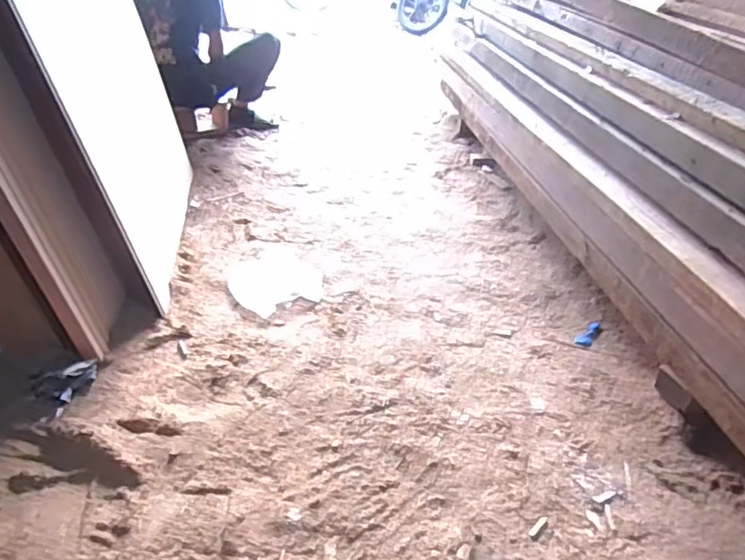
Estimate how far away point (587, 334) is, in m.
1.484
